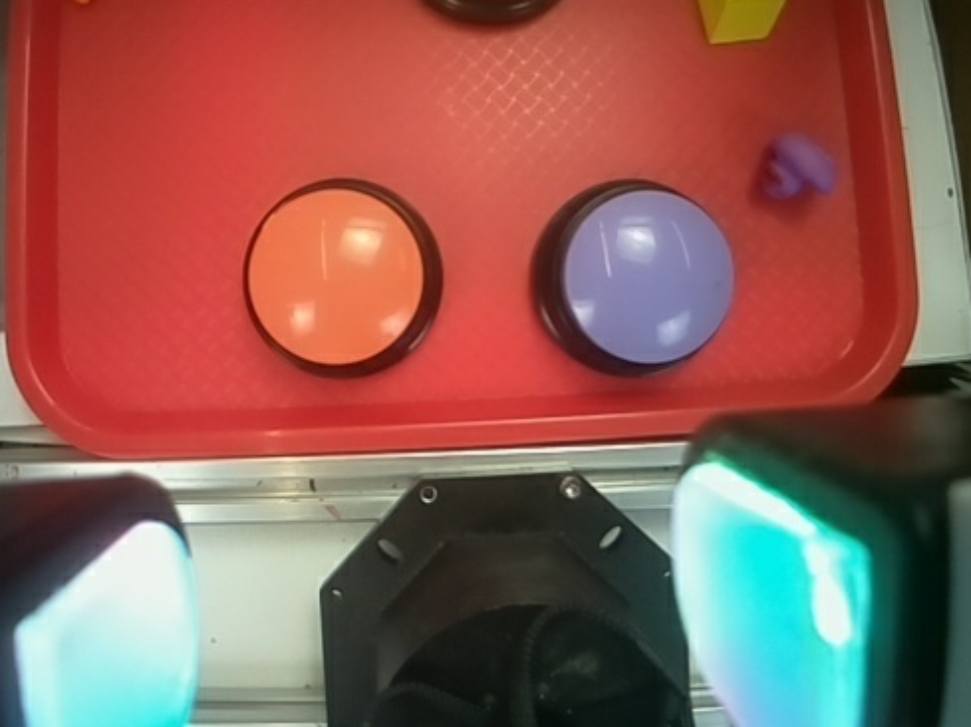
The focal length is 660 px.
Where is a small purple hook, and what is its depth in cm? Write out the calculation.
Location: (795, 169)
Opposite edges: (763, 167), (834, 167)
Size in pixels = 834 − 763 = 71 px
True size ≈ 3.0 cm
Depth = focal length × true size / size in pixels = 660 × 3.0 / 71 = 27.9 cm
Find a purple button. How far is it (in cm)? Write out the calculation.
Location: (644, 275)
Opposite edges: (535, 279), (733, 279)
Size in pixels = 733 − 535 = 198 px
True size ≈ 8.5 cm
Depth = focal length × true size / size in pixels = 660 × 8.5 / 198 = 28.3 cm
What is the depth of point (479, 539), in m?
0.277
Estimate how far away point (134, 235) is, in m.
0.313
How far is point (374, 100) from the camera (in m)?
0.319
